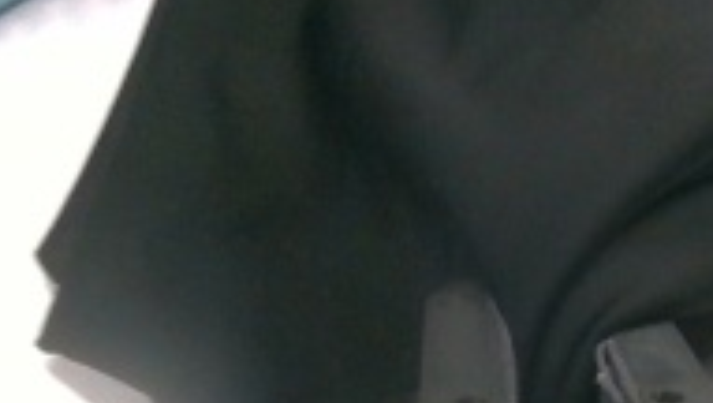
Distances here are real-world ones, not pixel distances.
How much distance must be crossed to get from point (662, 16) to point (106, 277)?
12.8cm

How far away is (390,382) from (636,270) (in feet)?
0.164

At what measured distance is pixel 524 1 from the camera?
6.60 inches

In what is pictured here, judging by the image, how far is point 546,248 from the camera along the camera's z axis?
4.67 inches

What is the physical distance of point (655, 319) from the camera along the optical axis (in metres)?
0.110

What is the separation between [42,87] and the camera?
0.927ft

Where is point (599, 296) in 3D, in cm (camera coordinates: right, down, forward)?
(3.4, 1.3, 11.1)

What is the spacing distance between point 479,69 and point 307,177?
42 mm

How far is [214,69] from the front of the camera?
0.195m

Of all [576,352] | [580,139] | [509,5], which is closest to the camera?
[576,352]

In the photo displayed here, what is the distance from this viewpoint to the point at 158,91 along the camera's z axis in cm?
19.7

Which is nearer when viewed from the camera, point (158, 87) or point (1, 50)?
point (158, 87)

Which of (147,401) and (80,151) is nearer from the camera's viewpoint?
(147,401)

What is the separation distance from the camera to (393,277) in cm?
15.1

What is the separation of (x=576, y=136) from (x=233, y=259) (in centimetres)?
7.8

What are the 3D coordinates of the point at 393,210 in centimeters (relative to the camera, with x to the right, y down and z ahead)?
(0.8, 0.2, 15.9)

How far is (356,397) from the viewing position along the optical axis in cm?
14.7

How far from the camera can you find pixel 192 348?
17.3cm

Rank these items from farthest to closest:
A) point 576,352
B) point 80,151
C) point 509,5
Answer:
point 80,151
point 509,5
point 576,352

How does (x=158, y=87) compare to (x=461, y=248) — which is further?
(x=158, y=87)

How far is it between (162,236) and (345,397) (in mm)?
60

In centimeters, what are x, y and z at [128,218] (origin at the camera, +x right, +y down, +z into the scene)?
(-5.0, 0.4, 18.8)

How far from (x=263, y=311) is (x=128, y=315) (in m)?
0.034
